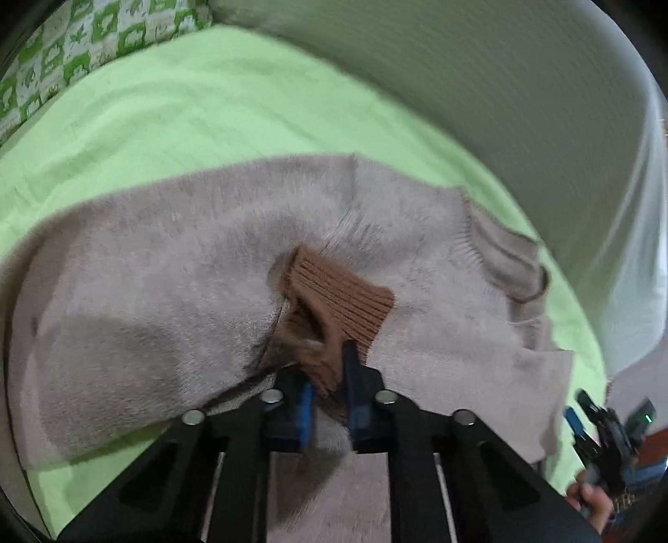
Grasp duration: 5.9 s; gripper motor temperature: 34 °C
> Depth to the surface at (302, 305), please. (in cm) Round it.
~12 cm
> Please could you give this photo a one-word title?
Laundry
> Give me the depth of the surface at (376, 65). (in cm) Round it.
~19 cm
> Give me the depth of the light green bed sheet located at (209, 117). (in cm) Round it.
~14 cm
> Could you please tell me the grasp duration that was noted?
5.9 s
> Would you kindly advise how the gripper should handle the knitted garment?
Grip gently, avoid stretching it
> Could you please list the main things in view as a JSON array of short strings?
["fuzzy sweater", "brown ribbed cuff", "green sheet", "green and white patterned fabric", "black gripper", "hand"]
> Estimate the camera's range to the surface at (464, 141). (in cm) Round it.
~21 cm
